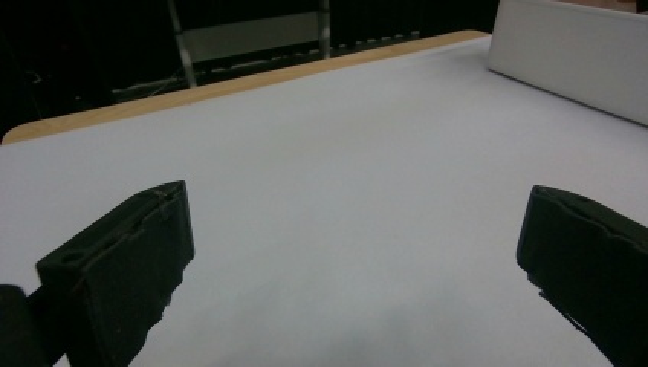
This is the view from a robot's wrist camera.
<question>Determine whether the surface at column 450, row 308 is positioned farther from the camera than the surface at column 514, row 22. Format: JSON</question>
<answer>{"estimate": false}</answer>
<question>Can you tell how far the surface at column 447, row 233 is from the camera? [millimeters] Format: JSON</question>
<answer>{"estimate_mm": 227}</answer>
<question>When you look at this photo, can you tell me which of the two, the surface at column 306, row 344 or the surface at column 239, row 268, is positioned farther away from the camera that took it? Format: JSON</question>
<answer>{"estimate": "surface at column 239, row 268"}</answer>
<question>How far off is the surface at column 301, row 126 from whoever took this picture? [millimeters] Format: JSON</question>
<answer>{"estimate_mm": 343}</answer>
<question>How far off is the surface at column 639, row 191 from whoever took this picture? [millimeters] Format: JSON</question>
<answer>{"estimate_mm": 258}</answer>
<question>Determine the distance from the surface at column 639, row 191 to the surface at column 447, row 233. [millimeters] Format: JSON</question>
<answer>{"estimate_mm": 167}</answer>
